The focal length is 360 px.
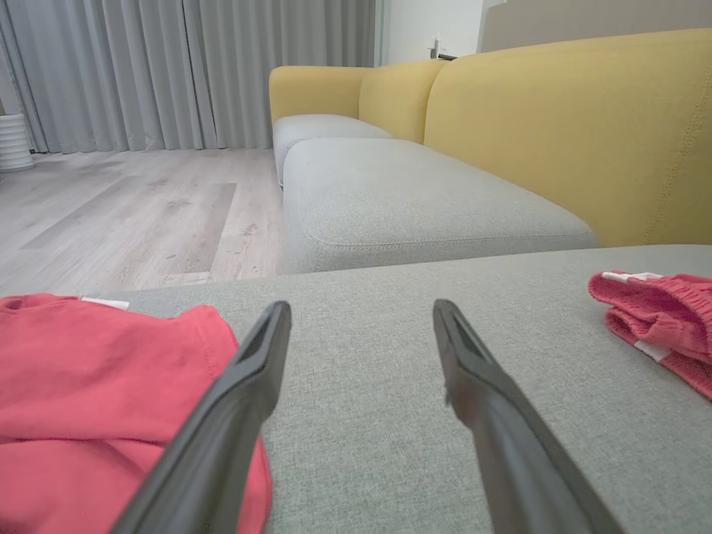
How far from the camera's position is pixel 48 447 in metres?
0.147

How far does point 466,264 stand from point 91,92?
370.6 centimetres

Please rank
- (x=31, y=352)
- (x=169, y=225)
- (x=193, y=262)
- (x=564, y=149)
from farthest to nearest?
(x=169, y=225) → (x=193, y=262) → (x=564, y=149) → (x=31, y=352)

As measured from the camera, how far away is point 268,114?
3322 mm

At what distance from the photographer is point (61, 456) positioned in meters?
0.145

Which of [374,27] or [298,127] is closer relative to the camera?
[298,127]

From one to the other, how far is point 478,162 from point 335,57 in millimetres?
2639

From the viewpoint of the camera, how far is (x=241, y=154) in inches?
121.52

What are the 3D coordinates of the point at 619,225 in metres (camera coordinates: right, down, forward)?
(0.513, -0.082, 0.692)

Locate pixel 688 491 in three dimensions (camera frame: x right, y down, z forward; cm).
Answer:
(16.5, 11.1, 16.4)

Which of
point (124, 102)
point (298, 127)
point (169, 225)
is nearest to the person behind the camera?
point (169, 225)

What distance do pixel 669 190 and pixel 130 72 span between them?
3638 millimetres

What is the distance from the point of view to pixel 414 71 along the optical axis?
1660 millimetres

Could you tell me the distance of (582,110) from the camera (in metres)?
0.769

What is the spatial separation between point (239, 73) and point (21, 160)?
5.695 feet

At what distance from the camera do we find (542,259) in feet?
1.359

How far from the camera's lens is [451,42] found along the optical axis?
75.75 inches

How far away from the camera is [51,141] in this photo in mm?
3017

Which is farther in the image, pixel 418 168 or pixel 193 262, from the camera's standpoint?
pixel 193 262

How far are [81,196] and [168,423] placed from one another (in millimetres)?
2259

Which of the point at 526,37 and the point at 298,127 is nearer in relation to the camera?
the point at 526,37

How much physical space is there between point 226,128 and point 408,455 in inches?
141.19

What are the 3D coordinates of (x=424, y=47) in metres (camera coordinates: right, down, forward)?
(0.418, -1.333, 2.234)
